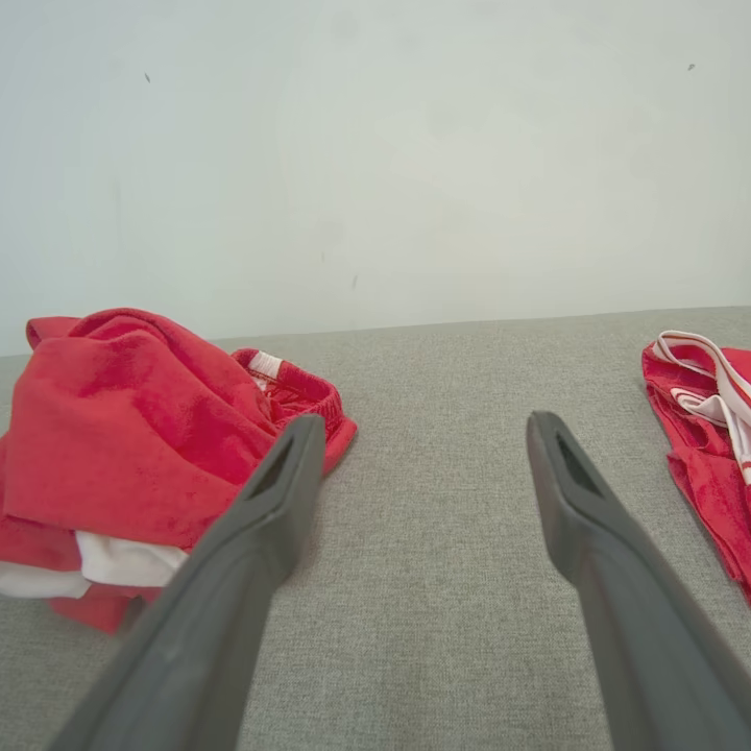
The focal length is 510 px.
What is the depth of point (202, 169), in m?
0.581
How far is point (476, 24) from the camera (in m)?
0.497
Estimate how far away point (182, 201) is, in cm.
60.1
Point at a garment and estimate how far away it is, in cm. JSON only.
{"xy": [120, 438], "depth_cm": 19.1}
